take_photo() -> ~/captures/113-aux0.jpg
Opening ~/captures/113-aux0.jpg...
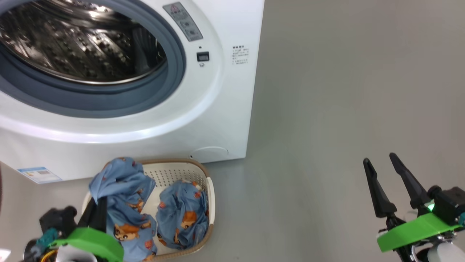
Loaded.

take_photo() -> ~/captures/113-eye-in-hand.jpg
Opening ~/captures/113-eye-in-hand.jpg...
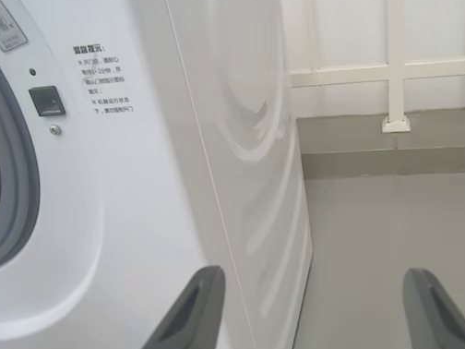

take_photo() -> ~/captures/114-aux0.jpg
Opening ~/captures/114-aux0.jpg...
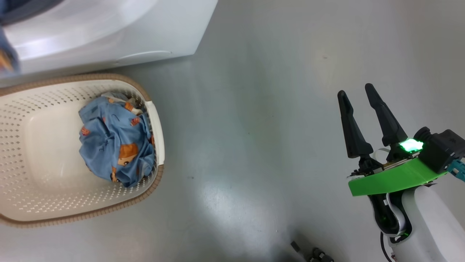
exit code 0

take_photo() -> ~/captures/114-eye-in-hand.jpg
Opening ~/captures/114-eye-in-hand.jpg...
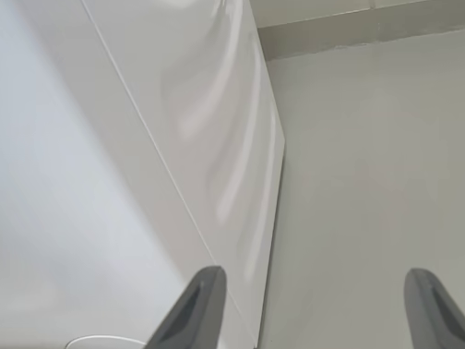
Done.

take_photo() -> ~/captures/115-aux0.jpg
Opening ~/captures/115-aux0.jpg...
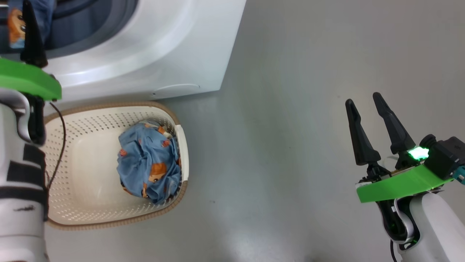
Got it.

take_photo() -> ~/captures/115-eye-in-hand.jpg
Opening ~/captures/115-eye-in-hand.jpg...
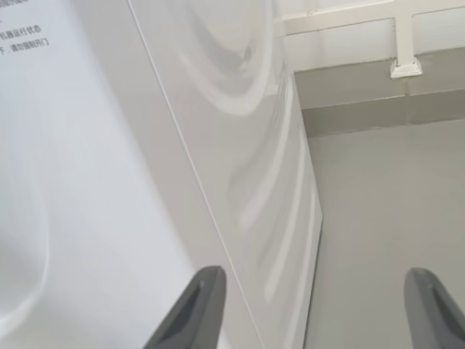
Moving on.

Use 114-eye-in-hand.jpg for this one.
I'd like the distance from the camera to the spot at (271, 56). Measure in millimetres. ~1061 millimeters
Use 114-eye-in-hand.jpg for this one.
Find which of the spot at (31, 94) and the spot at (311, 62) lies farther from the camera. The spot at (311, 62)
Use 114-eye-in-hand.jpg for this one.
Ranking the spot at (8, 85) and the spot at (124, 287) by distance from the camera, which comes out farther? The spot at (124, 287)
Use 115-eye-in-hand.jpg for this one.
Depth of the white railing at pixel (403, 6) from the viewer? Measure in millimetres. ~1030 millimeters
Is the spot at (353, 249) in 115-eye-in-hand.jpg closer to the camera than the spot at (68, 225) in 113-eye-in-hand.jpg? Nope
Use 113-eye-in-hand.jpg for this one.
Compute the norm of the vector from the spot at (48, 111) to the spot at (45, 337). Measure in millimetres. ~249 millimeters
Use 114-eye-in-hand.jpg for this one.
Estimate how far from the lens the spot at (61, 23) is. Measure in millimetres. ~254 millimeters
